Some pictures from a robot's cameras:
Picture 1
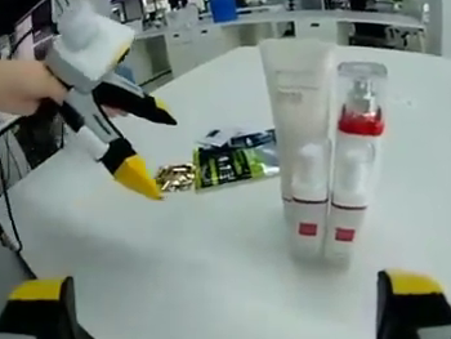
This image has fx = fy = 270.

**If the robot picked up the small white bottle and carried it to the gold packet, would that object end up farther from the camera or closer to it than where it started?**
farther

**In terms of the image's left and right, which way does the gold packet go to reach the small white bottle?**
right

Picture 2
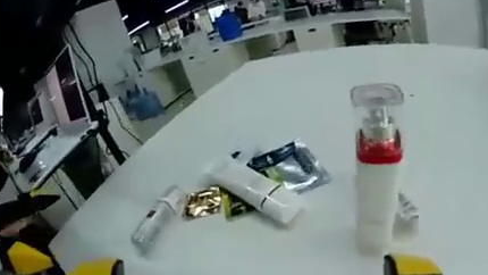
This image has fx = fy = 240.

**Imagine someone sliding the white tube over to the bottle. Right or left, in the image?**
right

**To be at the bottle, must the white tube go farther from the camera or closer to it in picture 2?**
closer

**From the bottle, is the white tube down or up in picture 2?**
down

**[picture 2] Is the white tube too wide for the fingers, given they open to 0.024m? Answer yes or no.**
yes

